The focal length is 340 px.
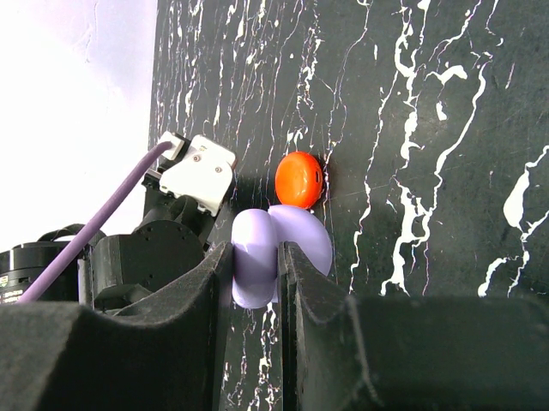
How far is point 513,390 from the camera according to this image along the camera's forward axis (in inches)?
1.16

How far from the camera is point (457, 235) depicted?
0.601ft

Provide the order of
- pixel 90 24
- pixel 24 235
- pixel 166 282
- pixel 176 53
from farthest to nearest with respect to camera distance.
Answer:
pixel 24 235 > pixel 90 24 > pixel 176 53 > pixel 166 282

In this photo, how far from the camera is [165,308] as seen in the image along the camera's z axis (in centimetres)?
7.3

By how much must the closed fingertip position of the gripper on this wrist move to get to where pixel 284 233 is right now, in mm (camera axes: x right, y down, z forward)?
(12, -5, 6)

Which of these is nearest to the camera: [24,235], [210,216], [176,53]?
[210,216]

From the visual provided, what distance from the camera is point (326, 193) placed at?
0.272 metres

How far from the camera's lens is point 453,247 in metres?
0.186

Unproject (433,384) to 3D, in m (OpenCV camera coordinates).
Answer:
(0.014, 0.016, 0.030)

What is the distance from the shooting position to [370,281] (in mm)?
235

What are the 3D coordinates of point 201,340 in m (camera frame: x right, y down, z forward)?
(-0.016, 0.029, 0.075)

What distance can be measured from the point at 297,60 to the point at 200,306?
277 millimetres

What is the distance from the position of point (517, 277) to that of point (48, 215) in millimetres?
859

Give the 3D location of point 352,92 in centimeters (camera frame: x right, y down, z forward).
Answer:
(5.7, -8.5, 24.7)

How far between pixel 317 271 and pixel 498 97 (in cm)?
13.8

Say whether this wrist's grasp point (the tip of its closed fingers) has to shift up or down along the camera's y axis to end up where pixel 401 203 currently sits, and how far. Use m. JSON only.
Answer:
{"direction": "up", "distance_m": 0.020}

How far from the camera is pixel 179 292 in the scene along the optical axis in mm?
86

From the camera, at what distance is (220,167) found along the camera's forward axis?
0.937ft

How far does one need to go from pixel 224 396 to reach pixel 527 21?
479 mm

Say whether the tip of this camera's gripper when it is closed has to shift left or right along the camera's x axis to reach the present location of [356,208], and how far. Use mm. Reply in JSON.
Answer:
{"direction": "right", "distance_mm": 67}

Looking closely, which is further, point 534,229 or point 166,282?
point 166,282

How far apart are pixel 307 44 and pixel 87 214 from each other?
2.310 feet

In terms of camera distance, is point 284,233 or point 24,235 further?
point 24,235

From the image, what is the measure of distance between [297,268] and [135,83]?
777 mm

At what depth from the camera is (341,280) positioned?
258mm

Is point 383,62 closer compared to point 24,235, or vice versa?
point 383,62

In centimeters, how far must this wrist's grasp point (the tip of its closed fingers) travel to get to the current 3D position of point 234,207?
26.4
